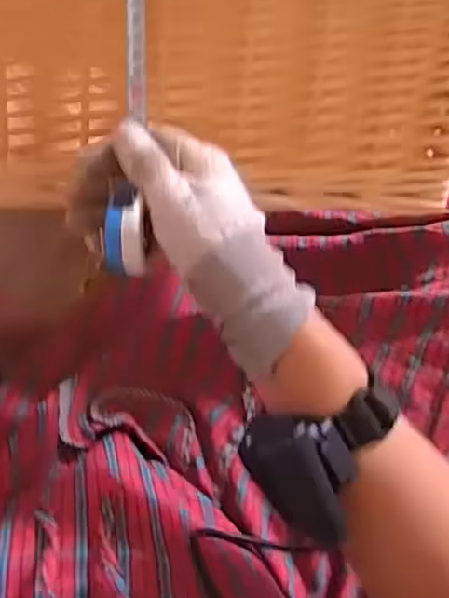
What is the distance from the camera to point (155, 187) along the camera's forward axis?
13.93 inches

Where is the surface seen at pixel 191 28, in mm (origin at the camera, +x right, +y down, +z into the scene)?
(-21, -173, 391)

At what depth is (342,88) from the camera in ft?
1.44

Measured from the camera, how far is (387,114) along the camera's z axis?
0.46 meters

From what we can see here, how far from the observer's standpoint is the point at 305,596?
1.614ft

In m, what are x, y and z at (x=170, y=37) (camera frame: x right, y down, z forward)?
(-0.035, -0.168, 0.392)

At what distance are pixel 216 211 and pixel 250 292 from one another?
0.05 metres

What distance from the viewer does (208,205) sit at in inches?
13.53

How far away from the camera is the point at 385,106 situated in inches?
18.07

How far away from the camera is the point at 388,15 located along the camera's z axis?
0.43m

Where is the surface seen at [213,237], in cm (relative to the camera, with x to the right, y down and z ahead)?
(-0.7, -3.4, 34.0)

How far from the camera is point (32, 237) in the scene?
81.8cm

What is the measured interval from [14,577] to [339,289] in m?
0.40

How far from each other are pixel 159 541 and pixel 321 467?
0.423ft

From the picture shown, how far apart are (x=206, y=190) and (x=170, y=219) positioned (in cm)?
2.6

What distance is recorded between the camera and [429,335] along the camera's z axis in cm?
50.9
